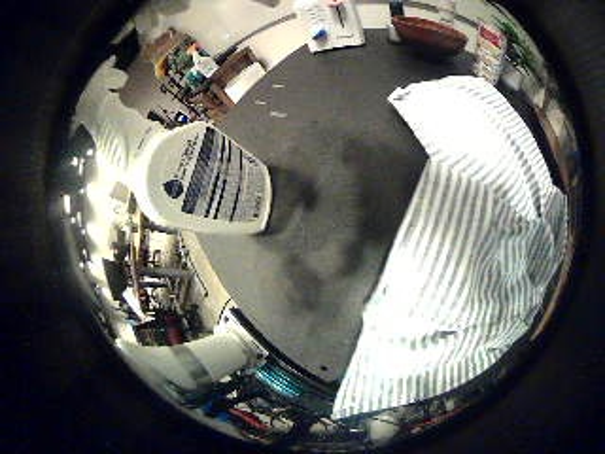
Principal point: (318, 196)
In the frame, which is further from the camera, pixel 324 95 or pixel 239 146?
pixel 324 95

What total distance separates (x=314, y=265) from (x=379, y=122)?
0.20 metres

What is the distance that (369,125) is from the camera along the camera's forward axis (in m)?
0.17

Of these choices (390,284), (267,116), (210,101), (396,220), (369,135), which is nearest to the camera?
(390,284)

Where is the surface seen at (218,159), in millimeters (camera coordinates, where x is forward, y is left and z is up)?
(108, 94, 29)

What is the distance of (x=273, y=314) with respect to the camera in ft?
0.44

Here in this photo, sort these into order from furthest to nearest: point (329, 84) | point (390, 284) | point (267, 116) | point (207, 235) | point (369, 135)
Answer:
point (267, 116) → point (329, 84) → point (207, 235) → point (369, 135) → point (390, 284)

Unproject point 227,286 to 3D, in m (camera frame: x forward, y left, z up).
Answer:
(0.163, 0.143, -0.143)

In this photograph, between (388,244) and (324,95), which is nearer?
(388,244)

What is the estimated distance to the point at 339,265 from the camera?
133 mm

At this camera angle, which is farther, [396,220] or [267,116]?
[267,116]

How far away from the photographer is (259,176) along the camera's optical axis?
16.6 cm

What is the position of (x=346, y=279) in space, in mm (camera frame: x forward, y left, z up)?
(126, -25, -86)

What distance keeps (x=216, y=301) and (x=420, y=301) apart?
177.1cm

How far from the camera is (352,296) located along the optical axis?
0.390 ft

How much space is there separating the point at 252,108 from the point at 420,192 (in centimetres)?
37.4

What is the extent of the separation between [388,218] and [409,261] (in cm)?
4.6

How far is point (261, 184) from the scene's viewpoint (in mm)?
167

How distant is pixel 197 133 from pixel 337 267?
18.2 centimetres

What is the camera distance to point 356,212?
145 mm

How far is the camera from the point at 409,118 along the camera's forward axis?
0.14m

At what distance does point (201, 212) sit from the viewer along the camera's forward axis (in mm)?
92

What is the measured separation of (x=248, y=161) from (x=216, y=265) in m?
0.18
